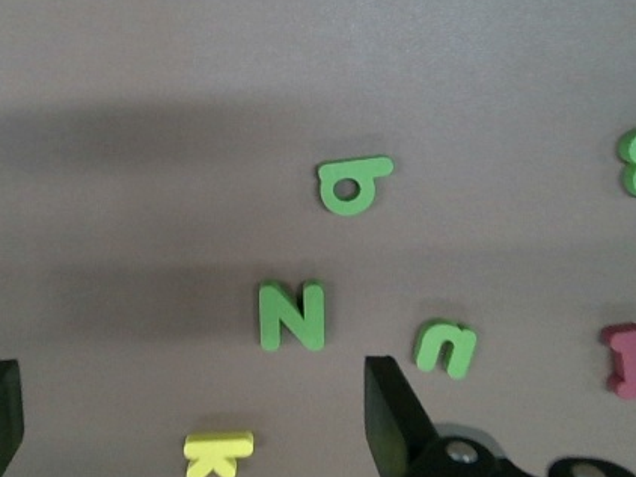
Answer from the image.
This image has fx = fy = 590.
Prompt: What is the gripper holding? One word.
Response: Nothing

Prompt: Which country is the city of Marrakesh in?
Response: Morocco

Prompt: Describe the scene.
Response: Several colourful letter shapes are spread out on a plain grey surface, most of them green, with one yellow and one pinkish-red. Black gripper parts reach in from the bottom and left edges, and soft shadows fall across the surface.

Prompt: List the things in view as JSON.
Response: ["green letter", "green letter N", "green letter n", "green piece at the right edge", "pinkish-red letter", "yellow letter K", "black gripper fingers", "grey surface"]

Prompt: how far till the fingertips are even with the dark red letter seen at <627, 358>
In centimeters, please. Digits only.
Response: 8.7

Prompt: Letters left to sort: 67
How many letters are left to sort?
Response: 67 letters

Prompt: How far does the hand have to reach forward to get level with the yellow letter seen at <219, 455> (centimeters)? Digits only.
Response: 10.1

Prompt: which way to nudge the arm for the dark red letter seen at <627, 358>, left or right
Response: right

